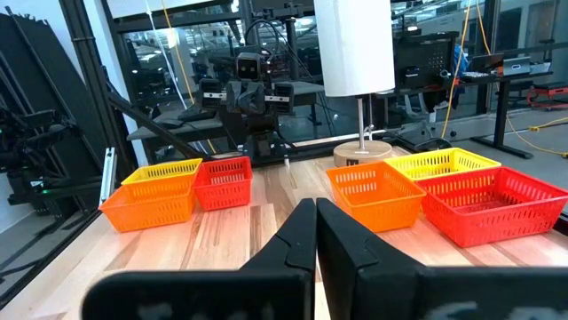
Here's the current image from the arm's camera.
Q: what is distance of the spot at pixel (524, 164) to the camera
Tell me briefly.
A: Approximately 2.49 metres.
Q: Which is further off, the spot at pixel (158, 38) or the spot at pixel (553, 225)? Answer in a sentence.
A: My answer is the spot at pixel (158, 38).
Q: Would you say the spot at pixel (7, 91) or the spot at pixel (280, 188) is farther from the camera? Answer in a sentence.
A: That would be the spot at pixel (7, 91).
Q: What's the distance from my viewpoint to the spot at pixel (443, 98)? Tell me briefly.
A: Depth: 3.09 metres.
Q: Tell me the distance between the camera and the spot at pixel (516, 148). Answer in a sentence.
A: The camera is 2.80 metres from the spot at pixel (516, 148).
